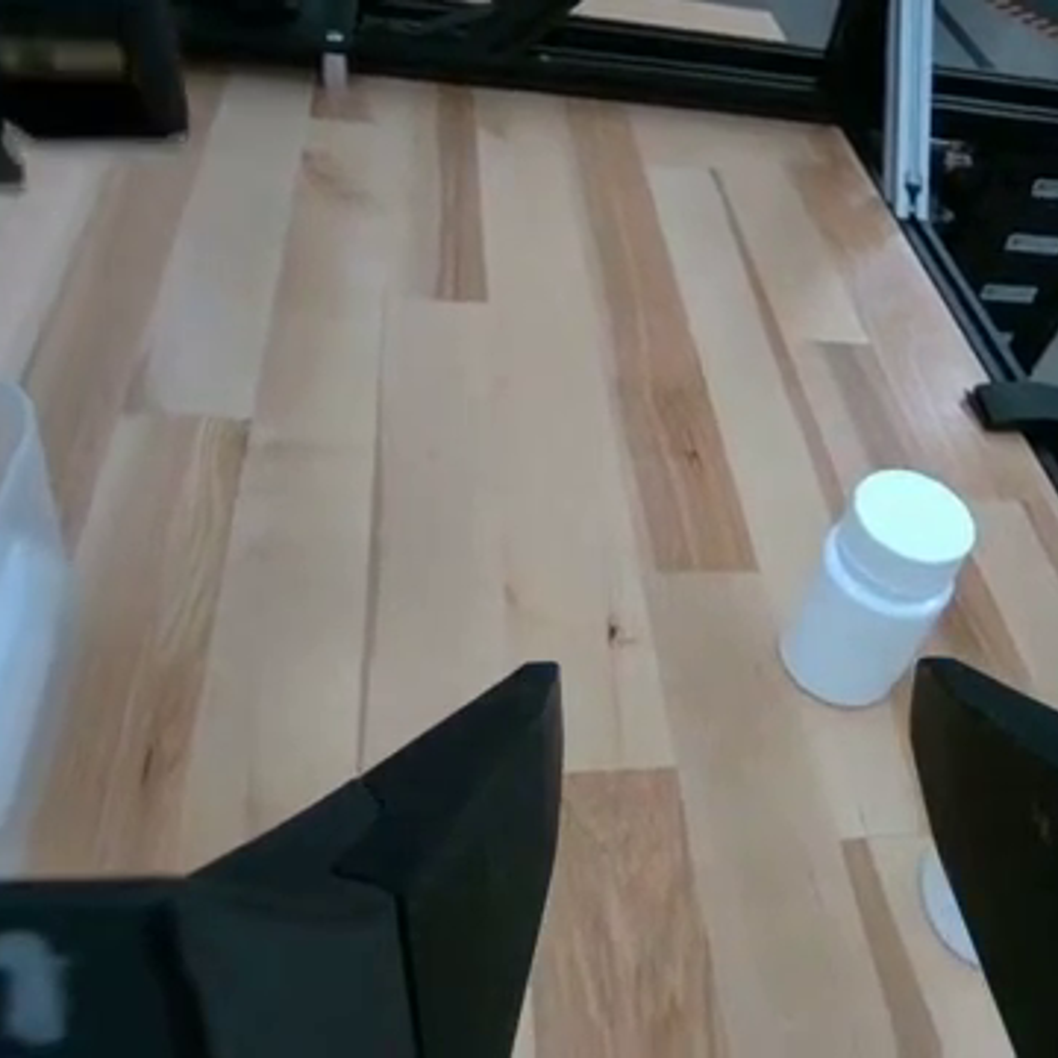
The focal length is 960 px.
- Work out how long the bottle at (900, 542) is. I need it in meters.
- 0.076m
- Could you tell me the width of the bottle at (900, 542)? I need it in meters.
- 0.037m
